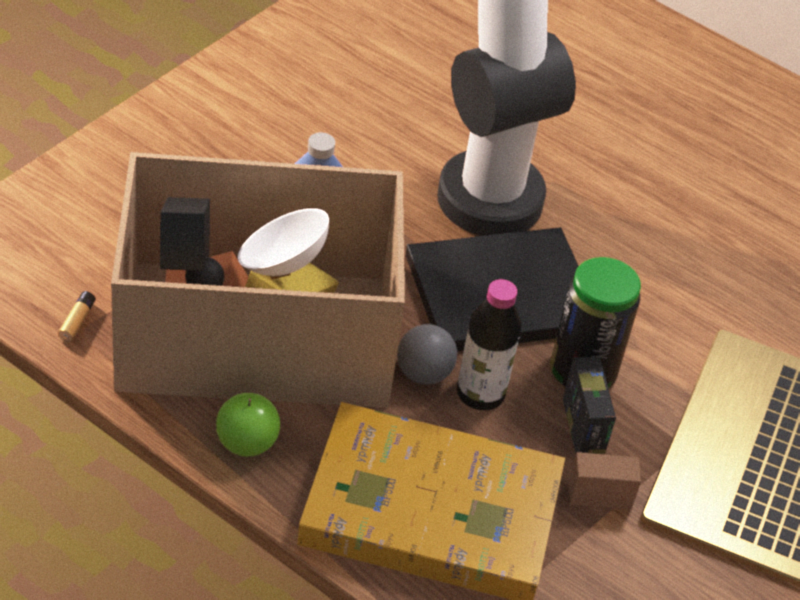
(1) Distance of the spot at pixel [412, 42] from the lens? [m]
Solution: 2.34 metres
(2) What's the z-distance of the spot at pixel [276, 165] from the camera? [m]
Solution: 1.89 metres
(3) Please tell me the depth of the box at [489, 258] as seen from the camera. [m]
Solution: 2.03 metres
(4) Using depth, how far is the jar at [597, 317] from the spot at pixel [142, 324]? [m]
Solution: 0.48 metres
